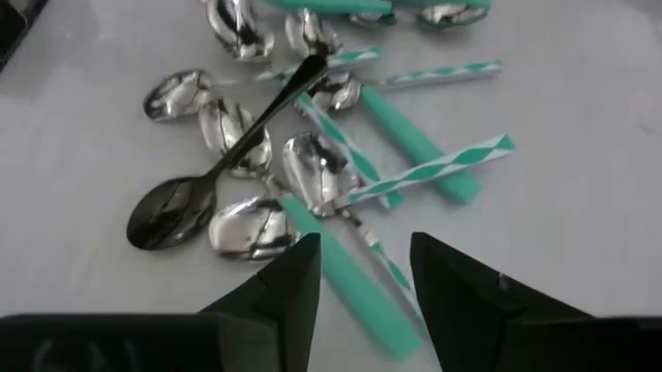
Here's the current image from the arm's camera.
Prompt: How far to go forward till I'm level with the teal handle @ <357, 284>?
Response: 0.054 metres

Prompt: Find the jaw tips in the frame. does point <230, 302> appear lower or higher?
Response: lower

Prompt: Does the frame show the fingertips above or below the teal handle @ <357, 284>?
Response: above

